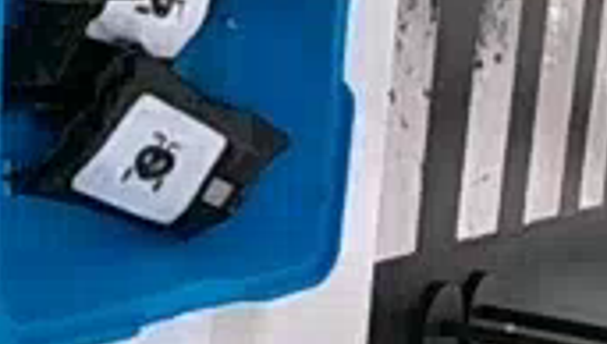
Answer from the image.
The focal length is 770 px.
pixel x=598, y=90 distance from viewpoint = 4.082 m
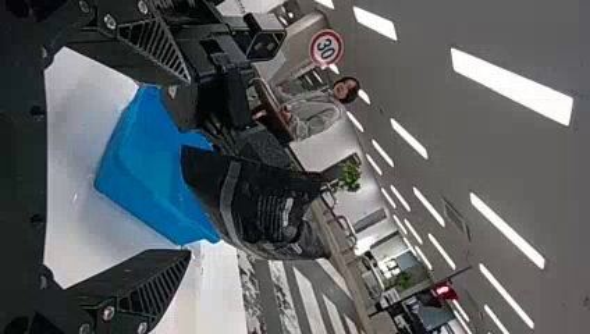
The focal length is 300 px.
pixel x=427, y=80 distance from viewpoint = 4.109 m
